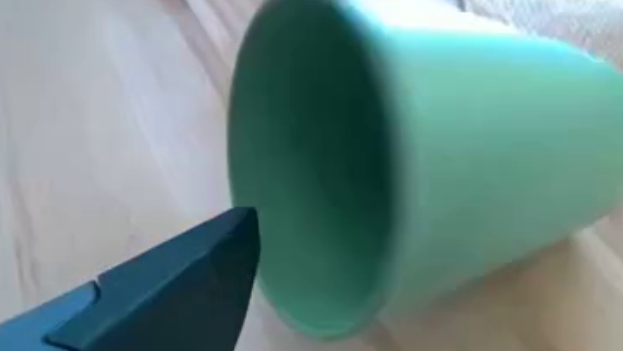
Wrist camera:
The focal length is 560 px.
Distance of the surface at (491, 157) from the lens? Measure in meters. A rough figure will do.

About 0.12 meters.

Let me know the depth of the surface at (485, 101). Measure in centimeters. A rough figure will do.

About 12 centimeters.

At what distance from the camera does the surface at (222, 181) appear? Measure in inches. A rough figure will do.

About 9 inches.

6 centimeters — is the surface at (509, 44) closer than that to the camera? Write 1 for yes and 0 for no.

0

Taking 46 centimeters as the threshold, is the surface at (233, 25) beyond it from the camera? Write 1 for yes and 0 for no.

0

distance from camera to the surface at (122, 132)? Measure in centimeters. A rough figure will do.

About 24 centimeters.

